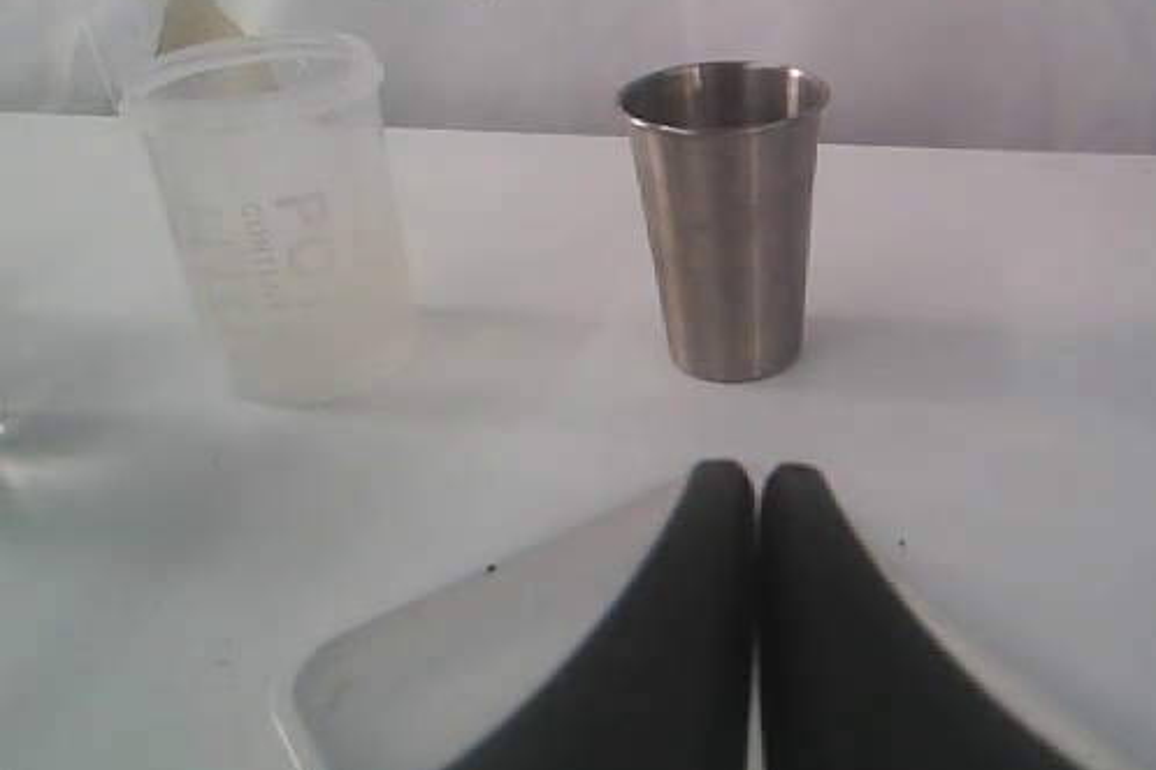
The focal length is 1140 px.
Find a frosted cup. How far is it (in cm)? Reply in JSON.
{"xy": [261, 126], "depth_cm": 44.0}
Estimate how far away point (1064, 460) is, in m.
0.443
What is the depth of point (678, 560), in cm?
9.4
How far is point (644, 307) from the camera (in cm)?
57.4
